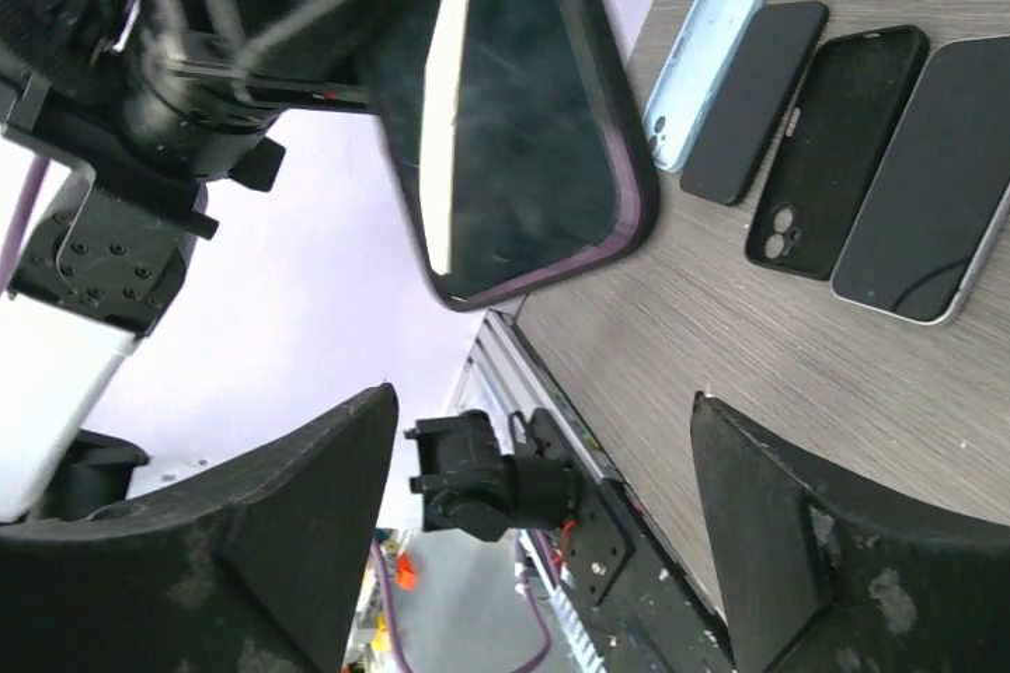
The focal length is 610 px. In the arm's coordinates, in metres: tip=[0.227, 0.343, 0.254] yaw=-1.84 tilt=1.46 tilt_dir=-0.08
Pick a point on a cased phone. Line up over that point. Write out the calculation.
Cased phone: pixel (988, 94)
Where the gripper would land: (1005, 512)
Gap right in the image: about 0.058 m (measured parallel to the ground, though from here the point appears left of the landing spot)
Gap up in the image: about 0.195 m
Image right, in the arm's axes = (cos(yaw), sin(yaw)) = (cos(-1.84), sin(-1.84)) = (-0.266, -0.964)
Image up, in the arm's axes = (-sin(yaw), cos(yaw)) = (0.964, -0.266)
Move = gap right * image right + gap up * image up = 0.058 * (-0.266, -0.964) + 0.195 * (0.964, -0.266) = (0.173, -0.108) m
Goal = tip + move = (0.227, 0.343) + (0.173, -0.108) = (0.400, 0.235) m
Length of the move = sqrt(0.173^2 + (-0.108)^2) = 0.204 m
Lined up to begin with (within 0.02 m)? 0.204 >= 0.02, so no
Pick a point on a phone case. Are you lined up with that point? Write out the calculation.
Phone case: pixel (869, 63)
Where the gripper would land: (1005, 512)
Gap right in the image: about 0.013 m (measured parallel to the ground, though from here the point appears left of the landing spot)
Gap up in the image: about 0.264 m
Image right, in the arm's axes = (cos(yaw), sin(yaw)) = (cos(-1.84), sin(-1.84)) = (-0.266, -0.964)
Image up, in the arm's axes = (-sin(yaw), cos(yaw)) = (0.964, -0.266)
Move = gap right * image right + gap up * image up = 0.013 * (-0.266, -0.964) + 0.264 * (0.964, -0.266) = (0.251, -0.083) m
Goal = tip + move = (0.227, 0.343) + (0.251, -0.083) = (0.478, 0.260) m
Length of the move = sqrt(0.251^2 + (-0.083)^2) = 0.264 m
Lined up (within 0.02 m)? 0.264 >= 0.02, so no
